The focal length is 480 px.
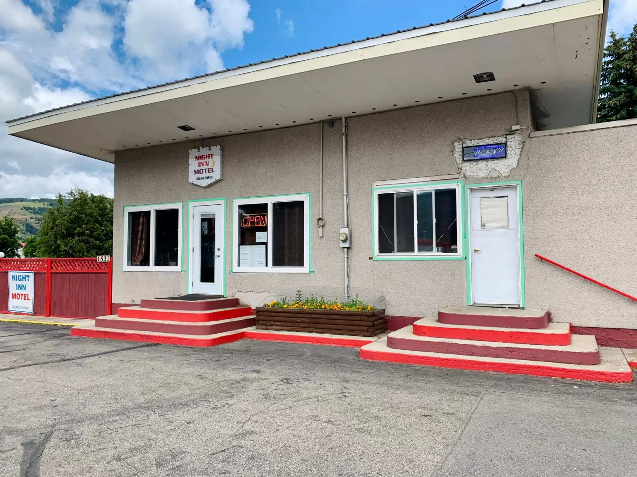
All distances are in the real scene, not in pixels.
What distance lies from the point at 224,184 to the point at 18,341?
5038 mm

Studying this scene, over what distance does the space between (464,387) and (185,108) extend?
6829 millimetres

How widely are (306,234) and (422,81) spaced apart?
12.1ft

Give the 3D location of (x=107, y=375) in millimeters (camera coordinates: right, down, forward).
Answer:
(-2707, 1769, 6199)

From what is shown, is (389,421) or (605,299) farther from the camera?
(605,299)

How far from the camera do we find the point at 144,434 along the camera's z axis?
4043 mm

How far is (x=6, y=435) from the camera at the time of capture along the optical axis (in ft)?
13.4

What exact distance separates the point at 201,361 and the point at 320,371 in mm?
1885

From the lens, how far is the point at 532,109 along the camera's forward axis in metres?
8.70

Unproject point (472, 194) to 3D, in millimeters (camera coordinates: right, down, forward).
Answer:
(2635, -759, 8234)

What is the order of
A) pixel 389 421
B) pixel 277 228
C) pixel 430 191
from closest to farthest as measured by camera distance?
pixel 389 421, pixel 430 191, pixel 277 228

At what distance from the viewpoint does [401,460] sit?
347 cm

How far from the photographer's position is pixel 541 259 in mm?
7633

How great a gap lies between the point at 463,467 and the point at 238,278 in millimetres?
7625

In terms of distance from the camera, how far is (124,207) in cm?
1203

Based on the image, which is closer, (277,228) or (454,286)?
(454,286)

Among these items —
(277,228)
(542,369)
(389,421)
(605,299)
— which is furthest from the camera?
(277,228)

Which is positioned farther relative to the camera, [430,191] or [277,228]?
[277,228]

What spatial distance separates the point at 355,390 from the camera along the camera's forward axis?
17.5 feet

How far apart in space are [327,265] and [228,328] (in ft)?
7.32

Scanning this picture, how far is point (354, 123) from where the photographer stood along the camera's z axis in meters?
9.27

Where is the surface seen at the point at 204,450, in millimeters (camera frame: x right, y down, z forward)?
(-870, 1621, 3688)

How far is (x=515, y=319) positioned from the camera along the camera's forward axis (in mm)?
6715
